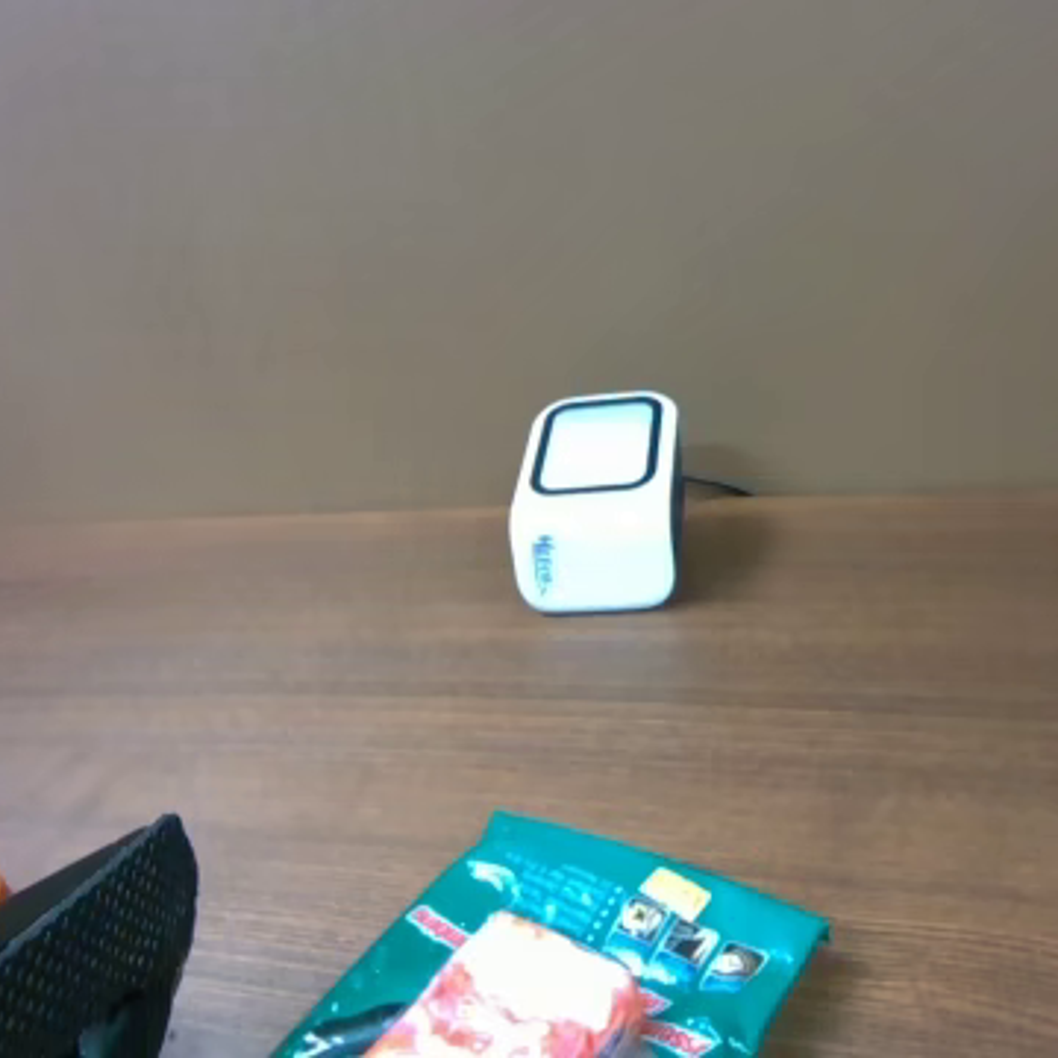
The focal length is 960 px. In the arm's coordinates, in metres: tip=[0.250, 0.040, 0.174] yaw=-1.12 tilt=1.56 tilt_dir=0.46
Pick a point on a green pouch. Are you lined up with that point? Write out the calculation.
Green pouch: pixel (706, 938)
Going straight down, the gripper lands: below the picture
Offset right in the picture ≈ -0.007 m
Offset up in the picture ≈ 0.141 m
Picture right, in the arm's axes = (cos(yaw), sin(yaw)) = (cos(-1.12), sin(-1.12)) = (0.436, -0.900)
Picture up, in the arm's axes = (-sin(yaw), cos(yaw)) = (0.900, 0.436)
Move = offset right * picture right + offset up * picture up = -0.007 * (0.436, -0.900) + 0.141 * (0.900, 0.436) = (0.124, 0.068) m
Goal = tip + move = (0.250, 0.040) + (0.124, 0.068) = (0.374, 0.108) m
Length of the move = sqrt(0.124^2 + 0.068^2) = 0.141 m
Lined up (within 0.02 m)? 0.141 >= 0.02, so no
